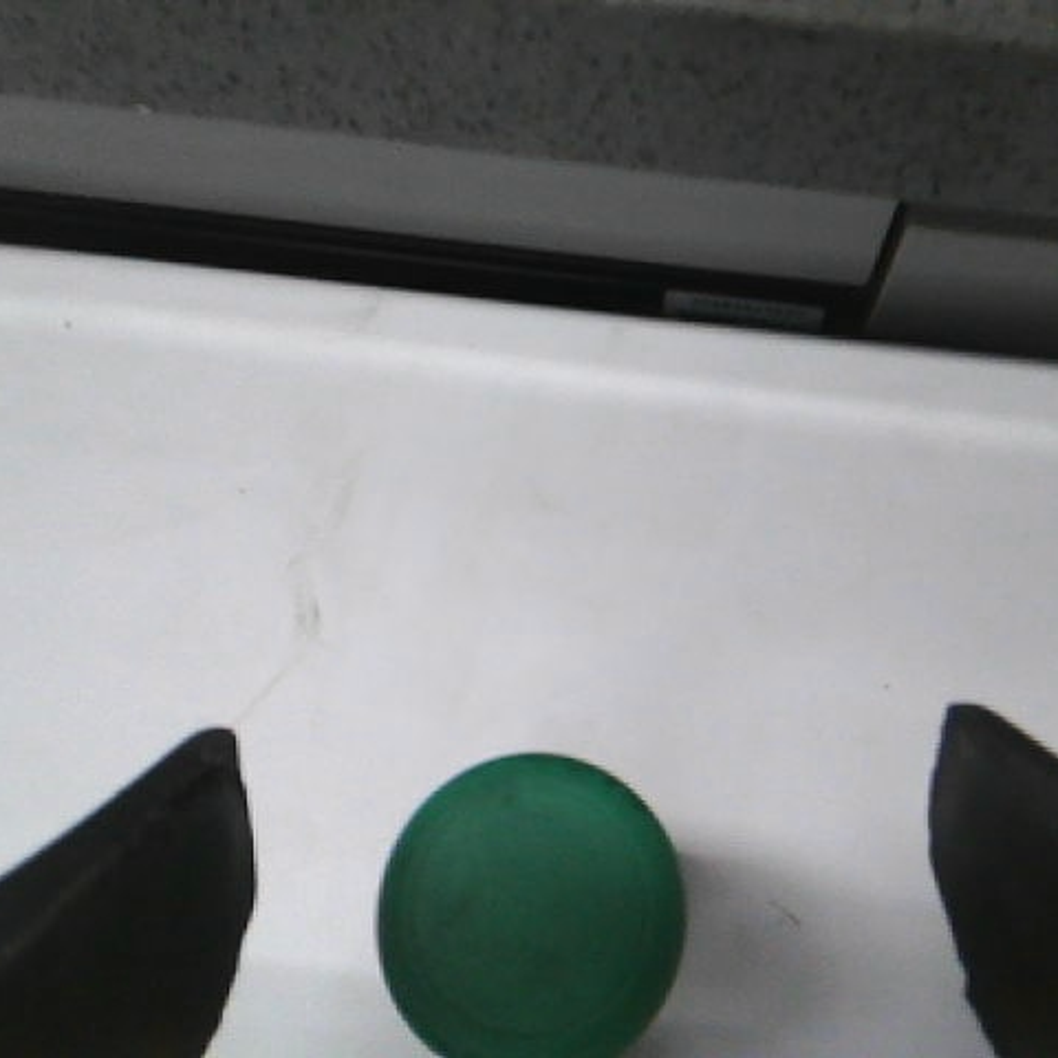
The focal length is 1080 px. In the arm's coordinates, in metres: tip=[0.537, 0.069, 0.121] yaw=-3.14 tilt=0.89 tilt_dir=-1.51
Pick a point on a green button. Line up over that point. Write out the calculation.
Green button: pixel (532, 909)
Spot straight below the gripper: (612, 830)
Gap right in the picture ≈ -0.009 m
Gap up in the picture ≈ -0.009 m
Picture right, in the arm's axes = (cos(yaw), sin(yaw)) = (cos(-3.14), sin(-3.14)) = (-1.000, -0.002)
Picture up, in the arm's axes = (-sin(yaw), cos(yaw)) = (0.002, -1.000)
Move = gap right * picture right + gap up * picture up = -0.009 * (-1.000, -0.002) + (-0.009) * (0.002, -1.000) = (0.009, 0.009) m
Goal = tip + move = (0.537, 0.069) + (0.009, 0.009) = (0.546, 0.078) m
Length of the move = sqrt(0.009^2 + 0.009^2) = 0.013 m
Lined up already (within 0.02 m)? 0.013 < 0.02, so yes
